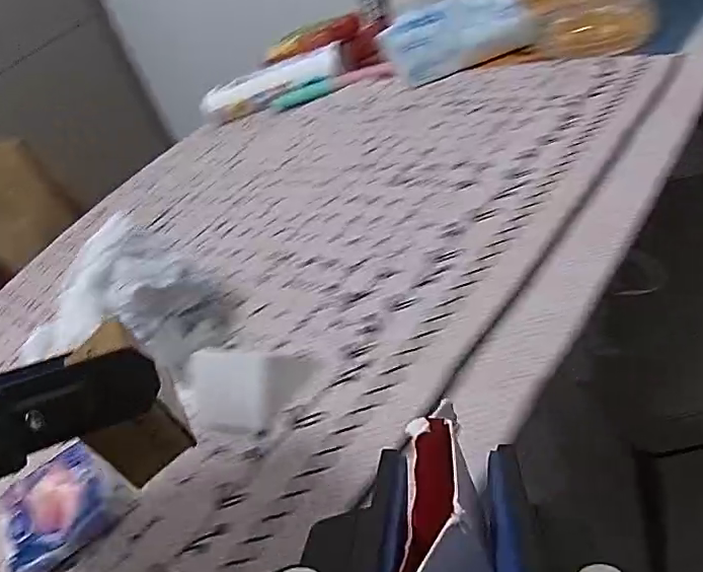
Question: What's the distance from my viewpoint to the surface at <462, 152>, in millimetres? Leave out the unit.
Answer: 423

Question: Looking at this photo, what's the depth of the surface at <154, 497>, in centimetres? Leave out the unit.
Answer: 27

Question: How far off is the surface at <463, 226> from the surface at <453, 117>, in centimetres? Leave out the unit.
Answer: 18

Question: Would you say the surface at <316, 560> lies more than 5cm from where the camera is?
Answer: Yes.

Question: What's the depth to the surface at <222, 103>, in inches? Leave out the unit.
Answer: 30

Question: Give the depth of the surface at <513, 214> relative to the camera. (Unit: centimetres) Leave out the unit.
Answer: 33

